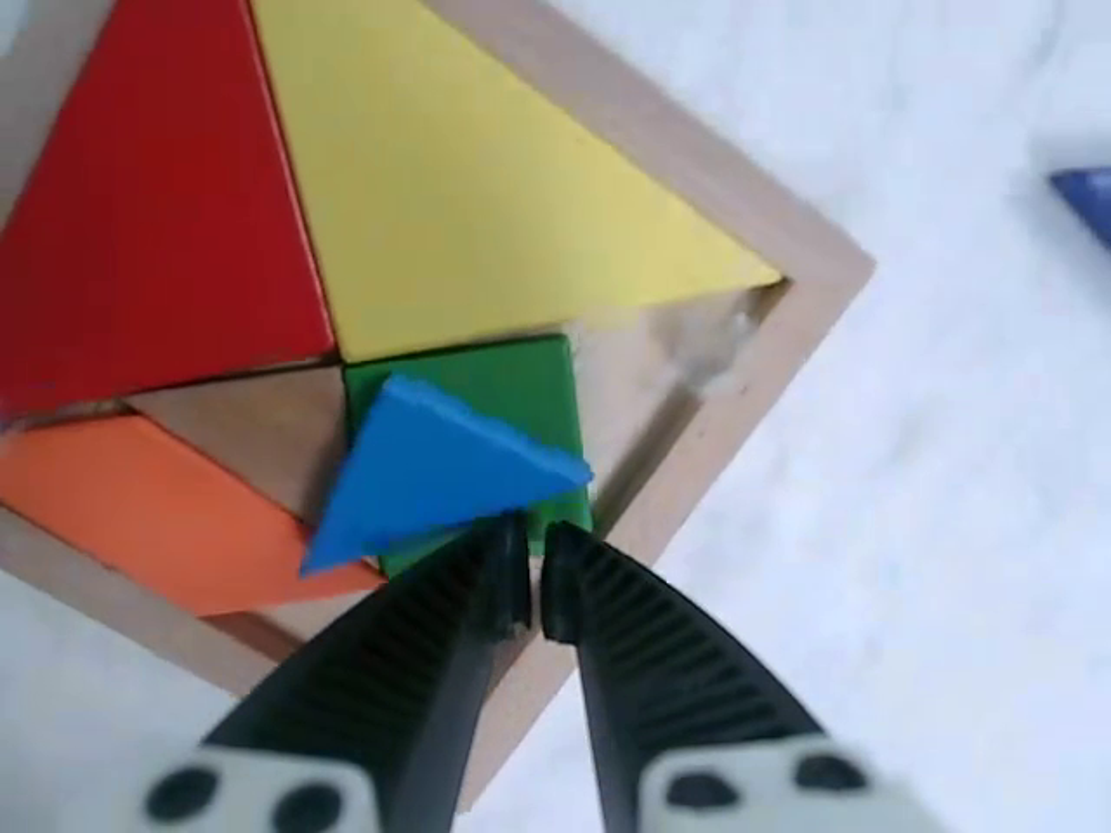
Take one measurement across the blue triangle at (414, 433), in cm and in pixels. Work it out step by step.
True span ≈ 2.7 cm
Edge pixels: (394, 375), (447, 528)
Span in the image = sqrt((447 - 394)^2 + (528 - 375)^2) = 162 px
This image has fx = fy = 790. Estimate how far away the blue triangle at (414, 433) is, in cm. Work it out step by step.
Depth = focal length * true span / span in the image = 790 * 2.7 / 162 = 13.2 cm
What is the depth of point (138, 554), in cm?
13.3
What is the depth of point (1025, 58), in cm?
13.1
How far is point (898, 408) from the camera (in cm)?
14.5
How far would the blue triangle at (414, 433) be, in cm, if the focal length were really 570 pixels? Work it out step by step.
Depth = focal length * true span / span in the image = 570 * 2.7 / 162 = 9.5 cm
